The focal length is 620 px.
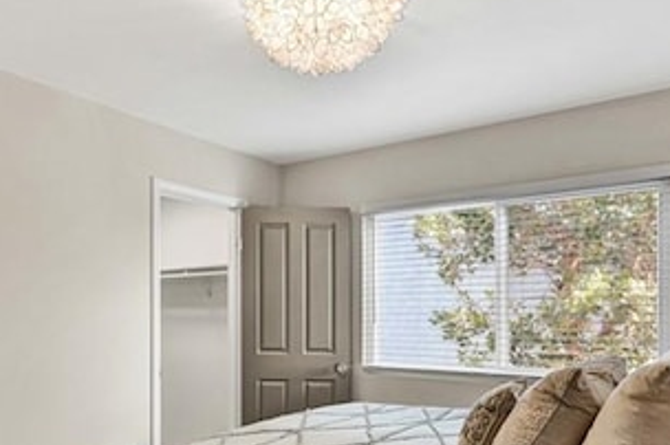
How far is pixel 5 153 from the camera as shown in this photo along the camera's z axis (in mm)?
2876

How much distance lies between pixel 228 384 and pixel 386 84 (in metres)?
2.43

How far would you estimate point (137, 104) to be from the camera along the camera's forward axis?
3466 mm

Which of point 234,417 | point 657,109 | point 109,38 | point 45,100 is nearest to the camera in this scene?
point 109,38

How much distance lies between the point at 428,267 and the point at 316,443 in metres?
2.18

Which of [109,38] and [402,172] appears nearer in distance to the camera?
[109,38]

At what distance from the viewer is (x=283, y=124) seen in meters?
3.94

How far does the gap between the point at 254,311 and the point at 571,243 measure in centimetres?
207

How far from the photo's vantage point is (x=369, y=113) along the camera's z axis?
379 cm

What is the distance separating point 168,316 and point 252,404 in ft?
4.01

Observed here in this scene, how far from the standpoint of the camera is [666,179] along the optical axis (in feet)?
11.8

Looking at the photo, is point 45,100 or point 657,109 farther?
point 657,109

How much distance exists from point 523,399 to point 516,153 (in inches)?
91.7

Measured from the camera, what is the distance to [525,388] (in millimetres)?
2149

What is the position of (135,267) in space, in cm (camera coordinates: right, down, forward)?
(-120, 27, 356)

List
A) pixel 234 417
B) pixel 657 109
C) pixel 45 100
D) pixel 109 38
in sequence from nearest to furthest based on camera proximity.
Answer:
pixel 109 38, pixel 45 100, pixel 657 109, pixel 234 417

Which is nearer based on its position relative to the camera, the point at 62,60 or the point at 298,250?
the point at 62,60

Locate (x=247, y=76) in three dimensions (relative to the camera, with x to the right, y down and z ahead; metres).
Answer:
(-0.45, -0.71, 3.14)

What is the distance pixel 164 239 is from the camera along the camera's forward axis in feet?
16.7

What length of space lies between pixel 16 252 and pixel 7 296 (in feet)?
0.73

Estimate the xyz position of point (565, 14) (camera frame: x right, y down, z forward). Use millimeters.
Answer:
(864, -788, 2695)

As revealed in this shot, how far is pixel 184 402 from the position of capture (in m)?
4.84

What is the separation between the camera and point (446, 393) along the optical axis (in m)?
4.02
